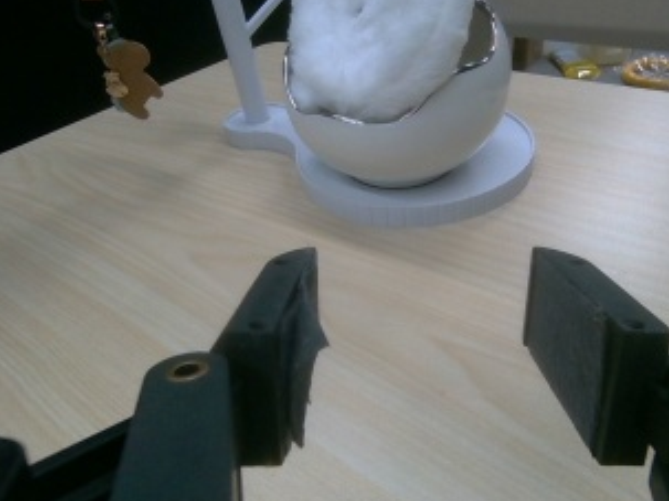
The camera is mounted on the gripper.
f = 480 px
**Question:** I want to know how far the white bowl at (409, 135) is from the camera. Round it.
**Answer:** 25 centimetres

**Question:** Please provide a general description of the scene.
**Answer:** A light wood-grain tabletop is seen from between two dark gripper jaws. Towards the back stands a rounded white container with a jagged silver rim, holding something white and fluffy and resting on a pale grey base with an upright post. A small brown animal-shaped charm hangs at the upper left, and a few items are partly visible in the background at the upper right.

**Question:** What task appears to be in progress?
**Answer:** Possibly approaching the objects on the table

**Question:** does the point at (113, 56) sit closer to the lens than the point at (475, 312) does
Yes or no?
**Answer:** No

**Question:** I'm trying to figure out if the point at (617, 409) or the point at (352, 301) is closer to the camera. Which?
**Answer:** The point at (617, 409)

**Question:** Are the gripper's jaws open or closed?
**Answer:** Open

